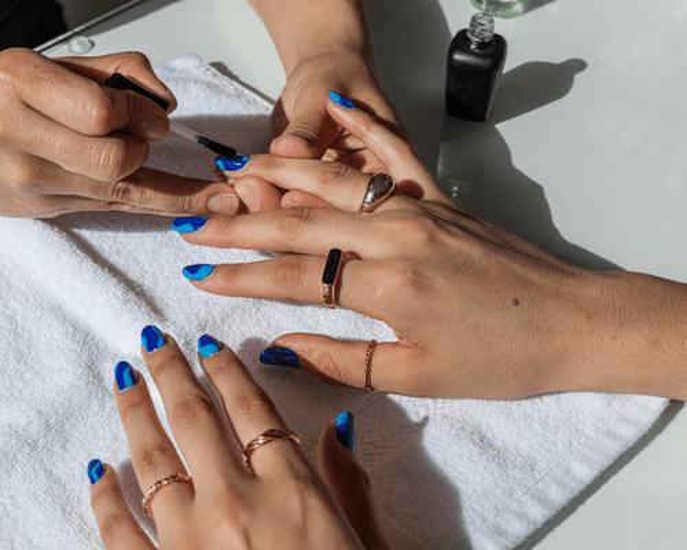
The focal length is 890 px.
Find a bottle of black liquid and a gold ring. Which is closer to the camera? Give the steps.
Bottle of black liquid: at (474, 69), depth: about 38.6 cm
Gold ring: at (331, 278), depth: about 32.5 cm
Depths: 32.5 < 38.6
Closer: gold ring
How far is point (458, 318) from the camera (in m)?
0.321
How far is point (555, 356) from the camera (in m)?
0.320
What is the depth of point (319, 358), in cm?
31.8
